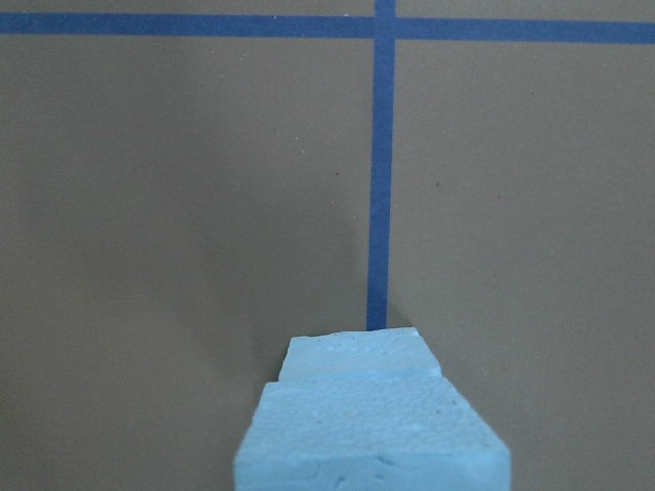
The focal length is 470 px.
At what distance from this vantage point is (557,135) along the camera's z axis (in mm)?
224

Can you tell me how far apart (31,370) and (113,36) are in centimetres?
16.7

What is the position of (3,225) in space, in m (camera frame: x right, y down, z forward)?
(-0.156, -0.011, 0.228)

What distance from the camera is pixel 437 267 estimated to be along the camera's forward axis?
0.229 m

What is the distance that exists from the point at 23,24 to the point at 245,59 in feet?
0.346

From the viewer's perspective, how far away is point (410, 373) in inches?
6.75

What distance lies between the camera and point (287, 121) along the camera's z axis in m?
0.224

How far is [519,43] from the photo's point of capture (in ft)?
0.724

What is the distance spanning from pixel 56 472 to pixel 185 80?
8.05 inches

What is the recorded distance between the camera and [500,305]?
231 mm

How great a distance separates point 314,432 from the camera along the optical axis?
4.45 inches

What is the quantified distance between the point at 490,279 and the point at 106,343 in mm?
190

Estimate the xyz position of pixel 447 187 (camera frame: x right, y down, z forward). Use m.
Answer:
(0.057, -0.029, 0.226)

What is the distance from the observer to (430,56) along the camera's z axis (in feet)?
0.726

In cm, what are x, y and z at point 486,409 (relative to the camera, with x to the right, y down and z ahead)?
(7.9, 8.0, 23.5)

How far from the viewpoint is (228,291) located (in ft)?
0.756

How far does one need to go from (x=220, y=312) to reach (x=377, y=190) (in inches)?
3.78

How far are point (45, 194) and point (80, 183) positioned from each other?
0.059ft
